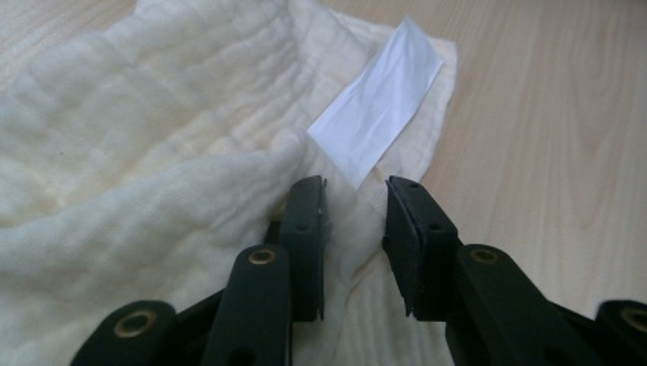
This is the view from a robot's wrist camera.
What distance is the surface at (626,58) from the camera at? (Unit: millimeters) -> About 195 mm
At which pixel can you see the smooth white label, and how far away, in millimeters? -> (377,99), 143 mm
